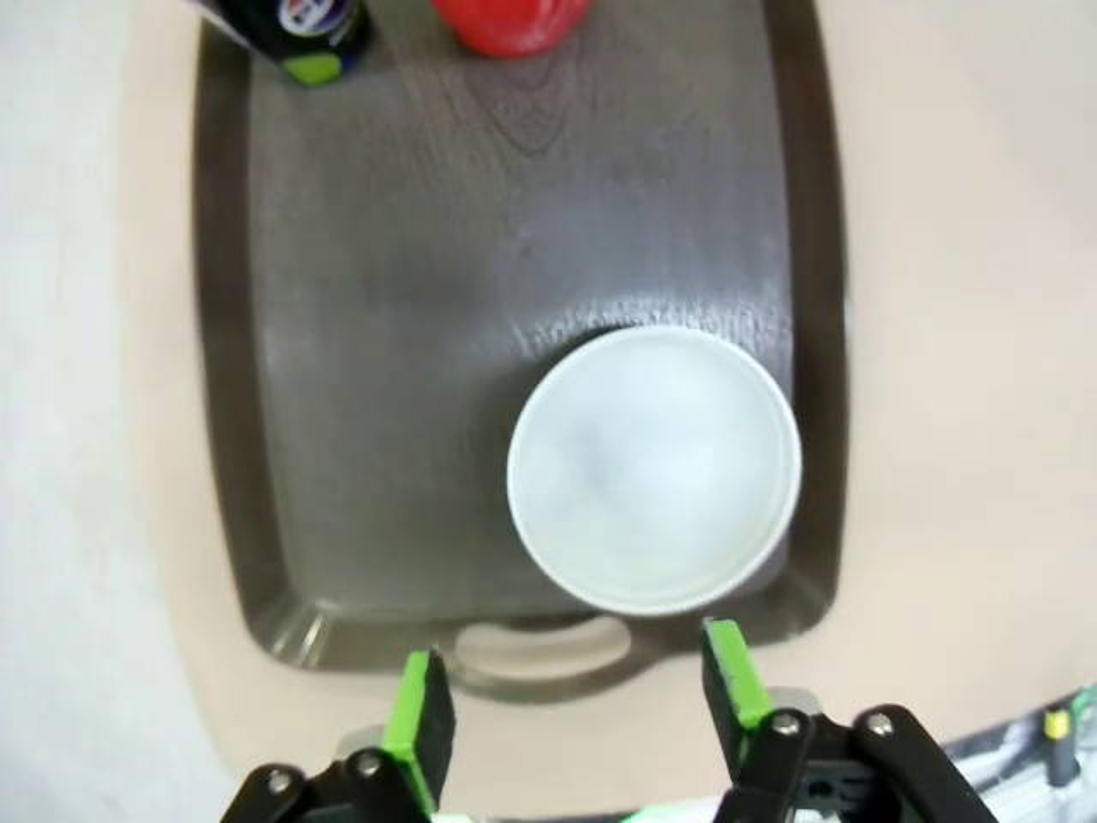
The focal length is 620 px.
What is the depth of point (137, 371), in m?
0.272
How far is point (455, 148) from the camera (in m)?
0.255
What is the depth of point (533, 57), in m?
0.247
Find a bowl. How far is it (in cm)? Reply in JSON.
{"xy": [653, 467], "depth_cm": 27.8}
